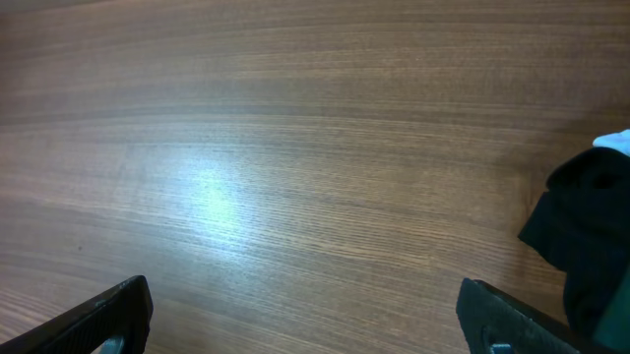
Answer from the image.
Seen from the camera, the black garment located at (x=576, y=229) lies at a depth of 23.3 centimeters.
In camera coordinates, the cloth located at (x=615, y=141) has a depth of 26.7 centimeters.
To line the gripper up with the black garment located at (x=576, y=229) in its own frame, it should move 19.5 centimeters to the right and 6.2 centimeters down.
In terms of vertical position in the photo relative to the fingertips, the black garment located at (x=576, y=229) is further up.
